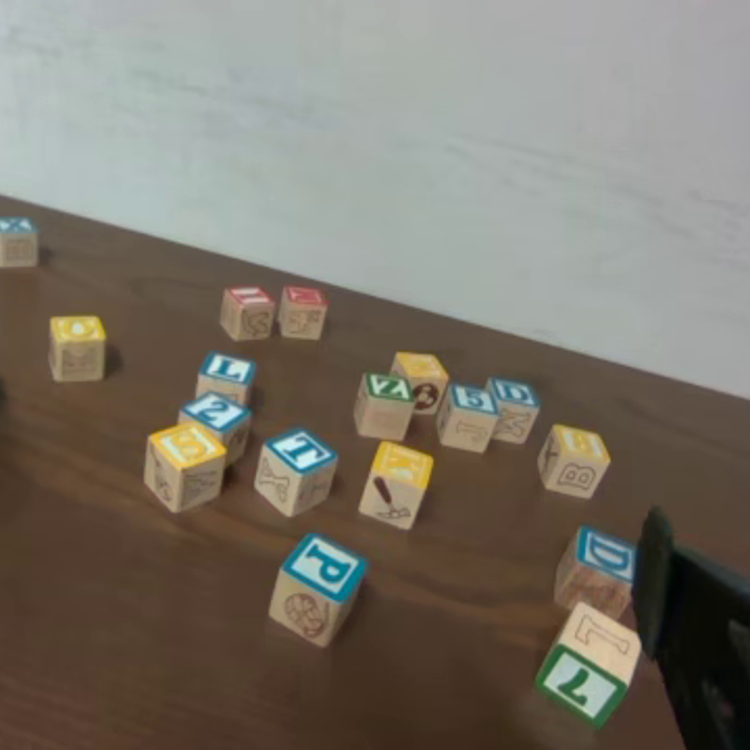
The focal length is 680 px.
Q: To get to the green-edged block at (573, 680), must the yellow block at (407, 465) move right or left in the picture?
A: right
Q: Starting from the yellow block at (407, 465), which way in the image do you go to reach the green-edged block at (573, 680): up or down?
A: down
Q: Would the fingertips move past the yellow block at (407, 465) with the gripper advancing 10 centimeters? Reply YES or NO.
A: NO
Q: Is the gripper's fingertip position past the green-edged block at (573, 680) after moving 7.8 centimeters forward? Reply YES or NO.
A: NO
